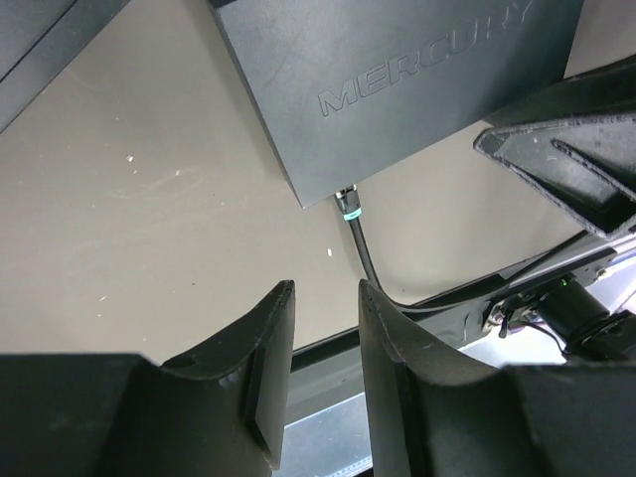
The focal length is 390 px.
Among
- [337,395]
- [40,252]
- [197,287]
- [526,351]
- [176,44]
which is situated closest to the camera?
[176,44]

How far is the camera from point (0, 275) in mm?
183

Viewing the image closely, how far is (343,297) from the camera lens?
32.2 centimetres

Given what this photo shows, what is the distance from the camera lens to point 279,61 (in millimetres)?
141

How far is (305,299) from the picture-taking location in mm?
301

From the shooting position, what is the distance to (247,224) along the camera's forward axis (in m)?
0.22

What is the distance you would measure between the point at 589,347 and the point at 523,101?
337mm

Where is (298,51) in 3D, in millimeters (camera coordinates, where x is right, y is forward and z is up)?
(-9, 141, 69)

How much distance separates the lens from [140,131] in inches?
6.43

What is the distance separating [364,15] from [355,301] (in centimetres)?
23.7

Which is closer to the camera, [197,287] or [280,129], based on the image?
[280,129]

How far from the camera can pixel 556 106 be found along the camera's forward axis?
0.20 metres

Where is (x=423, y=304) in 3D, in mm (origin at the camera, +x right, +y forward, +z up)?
(103, 395, -67)

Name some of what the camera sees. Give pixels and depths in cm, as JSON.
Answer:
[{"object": "plug", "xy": [348, 206], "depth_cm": 22.1}]

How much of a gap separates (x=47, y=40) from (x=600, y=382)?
0.14 metres

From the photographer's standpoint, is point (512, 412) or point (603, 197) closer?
point (512, 412)

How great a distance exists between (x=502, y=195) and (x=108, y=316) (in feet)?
0.97

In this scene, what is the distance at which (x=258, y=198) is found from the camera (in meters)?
0.21
